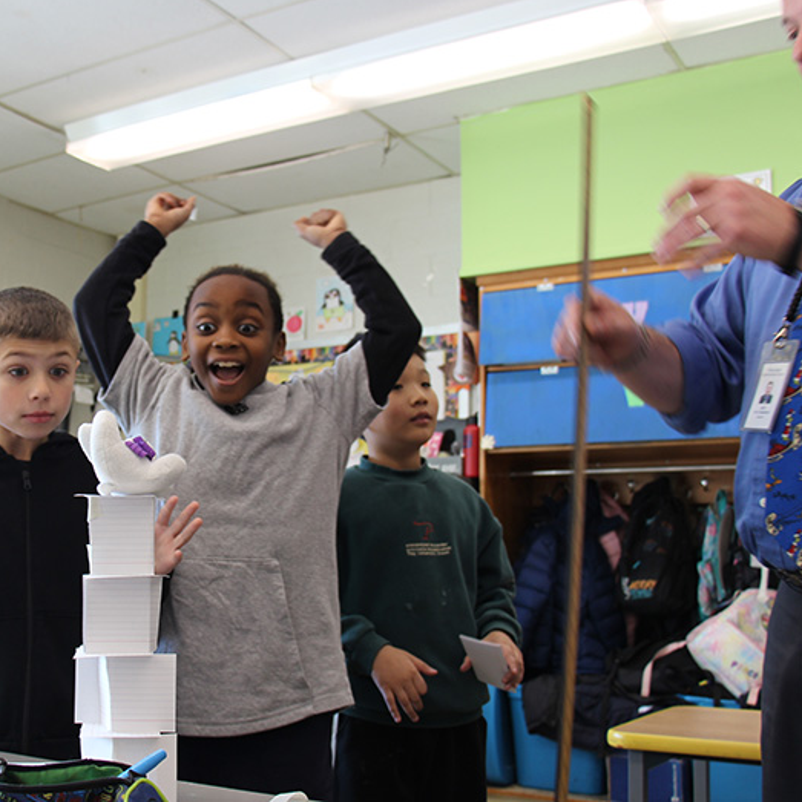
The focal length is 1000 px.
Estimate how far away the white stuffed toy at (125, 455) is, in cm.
122.4
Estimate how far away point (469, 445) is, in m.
4.430
